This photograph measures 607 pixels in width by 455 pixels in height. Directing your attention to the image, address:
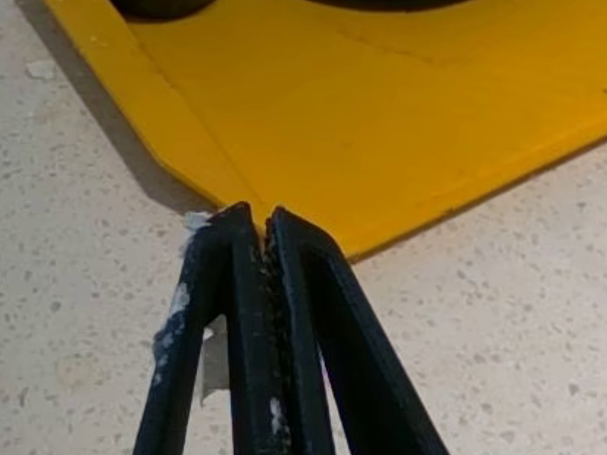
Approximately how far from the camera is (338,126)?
450 millimetres

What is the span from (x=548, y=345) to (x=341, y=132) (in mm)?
132

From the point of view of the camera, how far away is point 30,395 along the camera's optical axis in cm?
35.0

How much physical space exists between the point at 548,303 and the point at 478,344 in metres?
0.038

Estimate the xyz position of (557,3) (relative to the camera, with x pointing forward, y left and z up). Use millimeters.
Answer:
(519, -127, 114)

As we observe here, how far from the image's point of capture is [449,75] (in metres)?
0.477

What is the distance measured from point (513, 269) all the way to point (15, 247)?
0.208 m

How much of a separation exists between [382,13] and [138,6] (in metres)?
0.123

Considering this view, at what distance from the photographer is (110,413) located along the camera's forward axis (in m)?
0.351

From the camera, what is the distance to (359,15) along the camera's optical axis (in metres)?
0.497

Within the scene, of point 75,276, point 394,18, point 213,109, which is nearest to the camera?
point 75,276

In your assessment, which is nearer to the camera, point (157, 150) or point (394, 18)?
point (157, 150)

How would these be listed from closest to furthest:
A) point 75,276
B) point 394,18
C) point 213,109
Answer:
point 75,276
point 213,109
point 394,18

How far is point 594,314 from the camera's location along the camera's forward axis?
40.6 cm

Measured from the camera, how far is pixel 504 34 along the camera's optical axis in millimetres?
499

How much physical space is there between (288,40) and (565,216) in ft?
0.512

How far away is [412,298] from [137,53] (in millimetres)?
161

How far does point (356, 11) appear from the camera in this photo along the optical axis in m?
0.498

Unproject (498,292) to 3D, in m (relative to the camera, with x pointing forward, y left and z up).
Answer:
(0.406, -0.078, -0.027)

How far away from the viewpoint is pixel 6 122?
1.409ft

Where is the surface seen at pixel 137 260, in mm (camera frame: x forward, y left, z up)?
(393, 70, -14)

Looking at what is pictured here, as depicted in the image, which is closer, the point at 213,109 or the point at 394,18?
the point at 213,109
